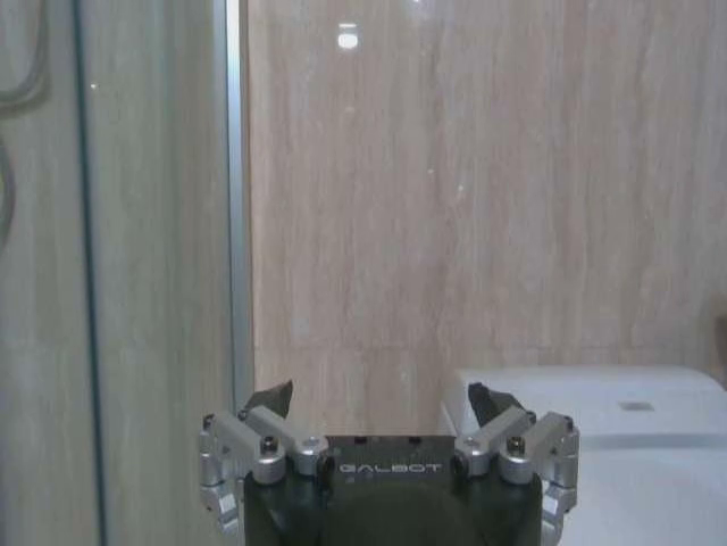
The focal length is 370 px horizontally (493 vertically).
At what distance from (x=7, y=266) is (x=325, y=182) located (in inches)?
23.89

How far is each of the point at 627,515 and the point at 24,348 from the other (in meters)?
0.97

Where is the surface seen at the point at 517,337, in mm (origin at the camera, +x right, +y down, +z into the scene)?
(293, 84, 719)

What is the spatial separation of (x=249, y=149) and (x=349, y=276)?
0.27 meters

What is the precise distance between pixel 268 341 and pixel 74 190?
41.4cm

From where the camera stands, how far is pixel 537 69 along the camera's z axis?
68.3 cm

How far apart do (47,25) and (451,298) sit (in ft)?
2.70

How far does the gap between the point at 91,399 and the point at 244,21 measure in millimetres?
610

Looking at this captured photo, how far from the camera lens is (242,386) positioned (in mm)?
705

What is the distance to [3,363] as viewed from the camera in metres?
0.70

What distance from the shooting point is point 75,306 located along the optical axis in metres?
0.69

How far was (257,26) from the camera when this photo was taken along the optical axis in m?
0.69

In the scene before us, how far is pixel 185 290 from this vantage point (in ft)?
2.26

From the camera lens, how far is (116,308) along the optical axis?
69.4cm

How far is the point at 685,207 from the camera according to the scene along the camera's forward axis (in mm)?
719

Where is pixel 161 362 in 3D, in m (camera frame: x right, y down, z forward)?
(-0.391, 0.117, 0.697)

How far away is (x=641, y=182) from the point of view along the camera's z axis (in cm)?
71.0

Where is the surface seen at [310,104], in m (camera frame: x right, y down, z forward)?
(-0.108, -0.250, 0.699)
